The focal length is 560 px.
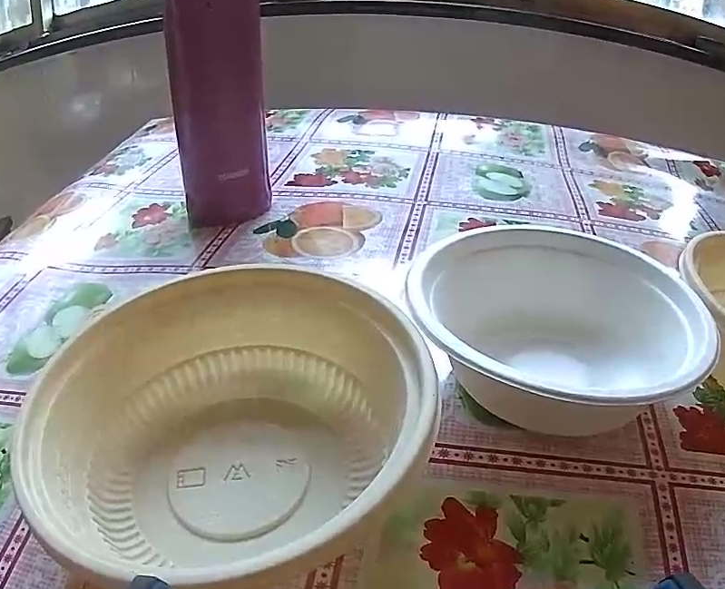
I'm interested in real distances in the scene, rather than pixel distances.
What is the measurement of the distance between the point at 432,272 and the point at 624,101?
1.101 metres

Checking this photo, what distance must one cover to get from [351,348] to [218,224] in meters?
0.208

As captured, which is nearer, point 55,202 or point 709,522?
point 709,522

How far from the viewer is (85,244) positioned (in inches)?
14.61

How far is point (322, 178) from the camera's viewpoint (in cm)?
45.8

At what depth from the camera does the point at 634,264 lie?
0.819 feet

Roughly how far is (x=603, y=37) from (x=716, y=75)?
0.281m

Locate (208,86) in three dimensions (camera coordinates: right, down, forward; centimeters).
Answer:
(-10.0, -13.9, 33.9)

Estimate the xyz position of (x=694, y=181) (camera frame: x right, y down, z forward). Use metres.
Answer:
(0.333, -0.133, 0.498)

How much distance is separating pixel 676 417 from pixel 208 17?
0.342 m

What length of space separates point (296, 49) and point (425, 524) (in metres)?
1.183

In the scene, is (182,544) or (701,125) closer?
(182,544)

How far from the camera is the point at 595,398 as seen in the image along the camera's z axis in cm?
16.4

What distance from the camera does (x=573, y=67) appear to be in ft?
3.563

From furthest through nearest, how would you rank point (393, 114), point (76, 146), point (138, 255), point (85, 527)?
1. point (76, 146)
2. point (393, 114)
3. point (138, 255)
4. point (85, 527)

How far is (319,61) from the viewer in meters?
1.170

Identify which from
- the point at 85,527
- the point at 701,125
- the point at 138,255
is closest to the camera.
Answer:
the point at 85,527

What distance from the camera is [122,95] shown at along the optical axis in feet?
4.140

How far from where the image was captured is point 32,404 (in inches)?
6.65

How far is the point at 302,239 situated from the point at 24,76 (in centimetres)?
138.2

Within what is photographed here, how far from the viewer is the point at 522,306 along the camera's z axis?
26.7cm

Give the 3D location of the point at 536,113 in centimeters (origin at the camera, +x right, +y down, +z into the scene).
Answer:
(36.8, -41.2, 115.1)

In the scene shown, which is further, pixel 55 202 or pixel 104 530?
pixel 55 202
